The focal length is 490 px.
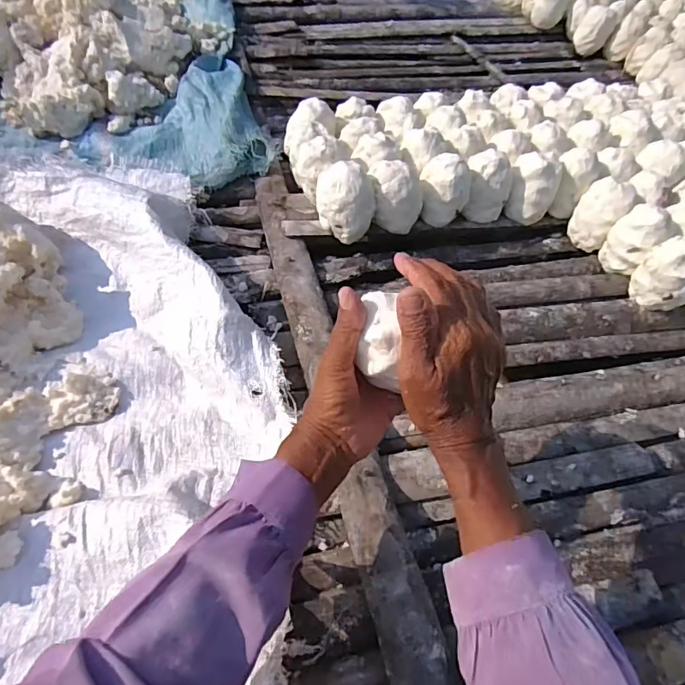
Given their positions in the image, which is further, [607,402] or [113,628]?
[607,402]

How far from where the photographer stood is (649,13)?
1.16m

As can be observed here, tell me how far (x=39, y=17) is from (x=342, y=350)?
1.01 meters

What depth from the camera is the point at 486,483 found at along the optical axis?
0.34 meters

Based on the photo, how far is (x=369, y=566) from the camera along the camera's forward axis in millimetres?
464

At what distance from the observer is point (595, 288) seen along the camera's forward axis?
29.11 inches

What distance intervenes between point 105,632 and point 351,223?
0.56 m

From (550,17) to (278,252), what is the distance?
101.0cm

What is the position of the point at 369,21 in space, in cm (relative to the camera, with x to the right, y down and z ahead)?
(6.7, -79.0, 118.5)

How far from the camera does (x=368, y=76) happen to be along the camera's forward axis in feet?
3.51

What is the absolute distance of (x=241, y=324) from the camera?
1.974ft

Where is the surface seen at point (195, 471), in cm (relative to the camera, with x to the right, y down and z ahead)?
(-16.0, 13.9, 53.4)

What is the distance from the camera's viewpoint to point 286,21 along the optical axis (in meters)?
1.13

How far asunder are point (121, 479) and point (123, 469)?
1.1 centimetres

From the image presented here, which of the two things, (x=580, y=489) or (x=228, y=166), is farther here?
(x=228, y=166)

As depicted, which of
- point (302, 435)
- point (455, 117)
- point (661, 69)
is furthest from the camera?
point (661, 69)

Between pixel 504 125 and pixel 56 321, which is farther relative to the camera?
pixel 504 125

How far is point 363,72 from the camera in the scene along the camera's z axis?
1.10 metres

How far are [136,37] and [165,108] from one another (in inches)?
5.36

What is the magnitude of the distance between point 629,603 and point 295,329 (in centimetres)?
45.3

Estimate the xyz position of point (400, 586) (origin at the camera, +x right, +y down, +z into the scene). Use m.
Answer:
(0.052, 0.220, 0.450)

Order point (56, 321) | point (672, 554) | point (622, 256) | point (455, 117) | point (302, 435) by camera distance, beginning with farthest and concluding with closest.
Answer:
point (455, 117)
point (622, 256)
point (56, 321)
point (672, 554)
point (302, 435)

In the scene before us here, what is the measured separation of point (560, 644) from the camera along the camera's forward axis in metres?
0.30
